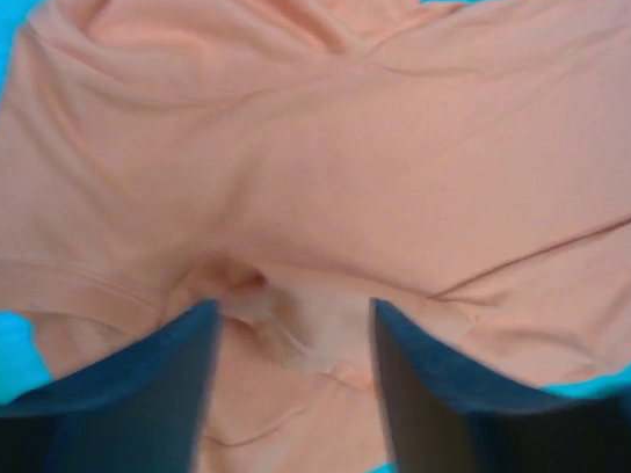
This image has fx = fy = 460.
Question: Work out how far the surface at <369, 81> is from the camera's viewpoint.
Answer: 26.0 cm

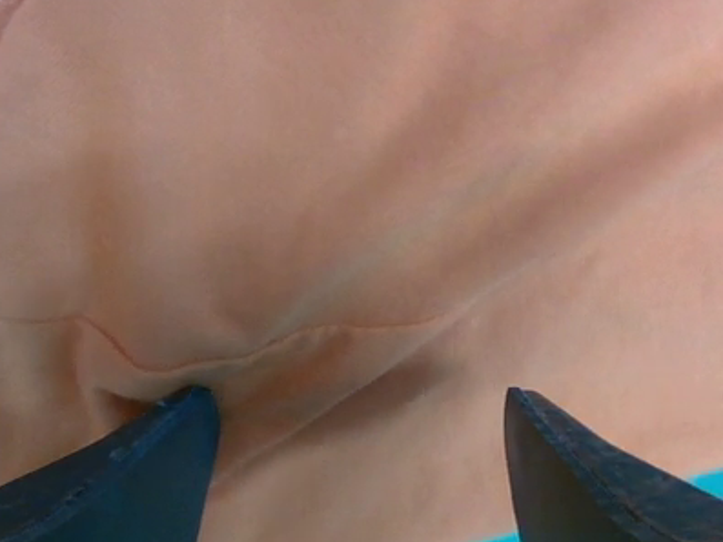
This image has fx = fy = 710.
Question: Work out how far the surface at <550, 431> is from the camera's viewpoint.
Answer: 11.1 cm

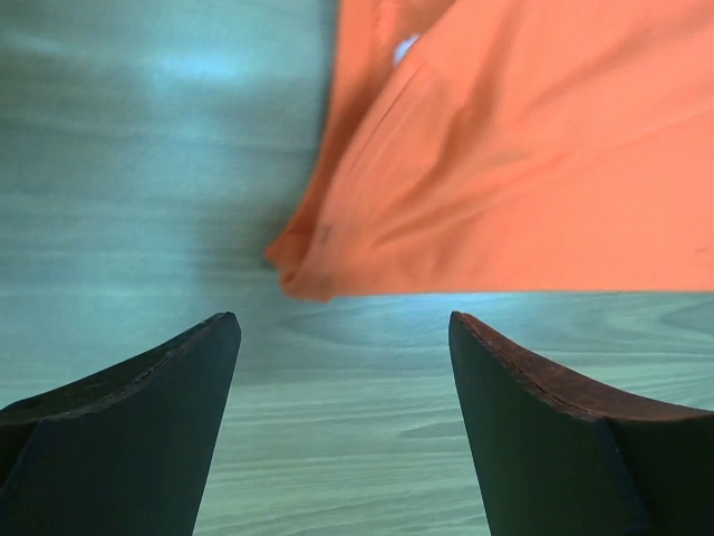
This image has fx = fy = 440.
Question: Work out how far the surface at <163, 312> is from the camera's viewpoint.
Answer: 19.0 cm

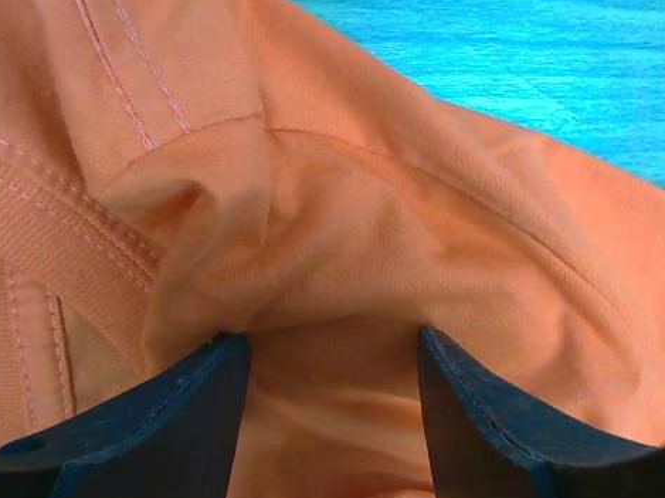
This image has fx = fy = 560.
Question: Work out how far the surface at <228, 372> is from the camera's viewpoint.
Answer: 12.1 cm

